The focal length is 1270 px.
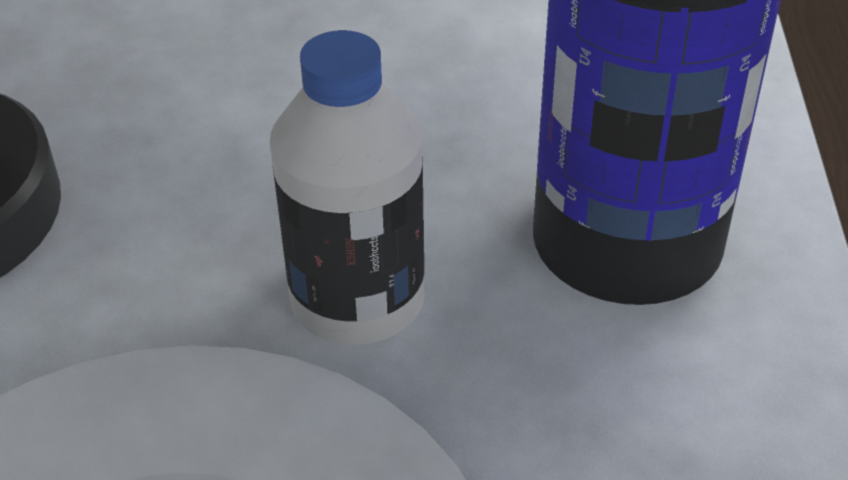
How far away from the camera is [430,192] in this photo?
607mm

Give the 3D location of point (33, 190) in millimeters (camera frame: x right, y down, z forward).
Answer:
(-174, -22, 565)

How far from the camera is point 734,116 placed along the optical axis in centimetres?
49.1

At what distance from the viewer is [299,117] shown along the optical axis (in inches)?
18.85

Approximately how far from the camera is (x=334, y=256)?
0.503 meters

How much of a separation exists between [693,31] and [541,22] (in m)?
0.258

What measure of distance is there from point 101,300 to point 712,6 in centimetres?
29.0

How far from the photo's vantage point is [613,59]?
0.468 m

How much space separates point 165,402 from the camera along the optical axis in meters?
0.503

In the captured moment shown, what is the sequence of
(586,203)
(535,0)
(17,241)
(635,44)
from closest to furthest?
1. (635,44)
2. (586,203)
3. (17,241)
4. (535,0)

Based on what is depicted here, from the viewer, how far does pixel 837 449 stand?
0.499m

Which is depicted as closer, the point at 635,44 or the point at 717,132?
the point at 635,44

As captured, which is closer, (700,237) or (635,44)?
(635,44)

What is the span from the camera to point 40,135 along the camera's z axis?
588 millimetres

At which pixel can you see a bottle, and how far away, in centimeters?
(350,195), 47.9 centimeters

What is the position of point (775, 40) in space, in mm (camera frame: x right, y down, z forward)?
(191, -109, 690)

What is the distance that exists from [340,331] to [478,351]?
0.193 feet

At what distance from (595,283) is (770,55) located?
20.7 centimetres
